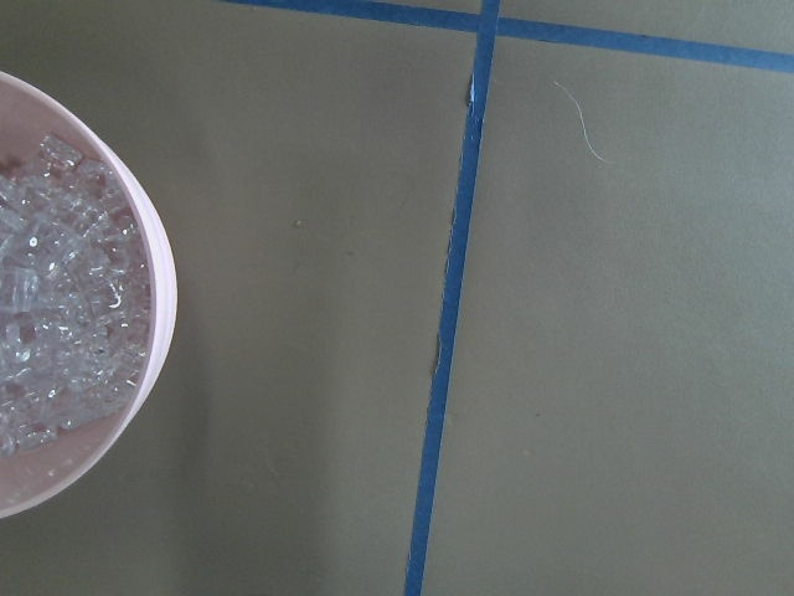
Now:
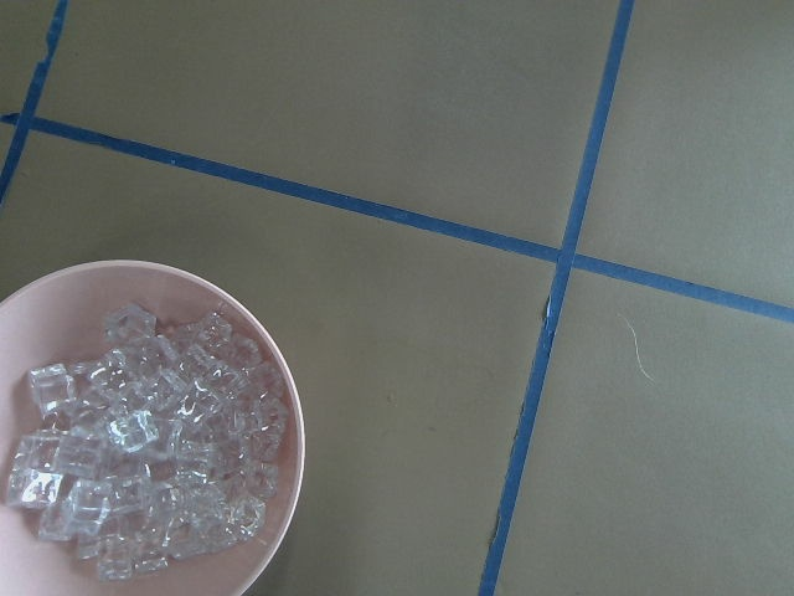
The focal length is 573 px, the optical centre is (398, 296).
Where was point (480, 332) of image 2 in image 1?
[393, 130]
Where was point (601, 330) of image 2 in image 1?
[538, 109]
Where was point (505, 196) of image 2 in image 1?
out of view
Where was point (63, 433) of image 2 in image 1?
out of view
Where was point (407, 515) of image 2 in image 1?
[334, 355]
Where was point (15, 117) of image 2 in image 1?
out of view
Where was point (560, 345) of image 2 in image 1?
[490, 134]
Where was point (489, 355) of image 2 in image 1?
[406, 157]
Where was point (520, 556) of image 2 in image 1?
[468, 384]
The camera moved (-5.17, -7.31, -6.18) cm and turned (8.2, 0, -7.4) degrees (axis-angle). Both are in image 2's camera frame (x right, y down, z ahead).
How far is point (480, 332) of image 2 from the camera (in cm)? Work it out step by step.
Same point in image 1: (393, 130)
Lens distortion: small
Without the rotation = (393, 130) rotated by (-8.2, 0, 7.4) degrees = (409, 216)
Shift in y = 216 − 332 = -116 px
Pixels from centre = 216 − 296 = -80 px
Depth = (focal length × move down − pixels from centre × move ahead) ÷ shift = (573 × (-7.31) − (-80) × (-6.18)) ÷ (-116) = (-4188.63 − 494.4) ÷ (-116) = -4683.03 ÷ (-116) = 40.4 cm
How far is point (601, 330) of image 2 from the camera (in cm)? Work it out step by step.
Same point in image 1: (538, 109)
Lens distortion: small
Without the rotation = (538, 109) rotated by (-8.2, 0, 7.4) degrees = (550, 215)
Shift in y = 215 − 330 = -115 px
Pixels from centre = 215 − 296 = -81 px
Depth = (focal length × move down − pixels from centre × move ahead) ÷ shift = (573 × (-7.31) − (-81) × (-6.18)) ÷ (-115) = (-4188.63 − 500.58) ÷ (-115) = -4689.21 ÷ (-115) = 40.8 cm
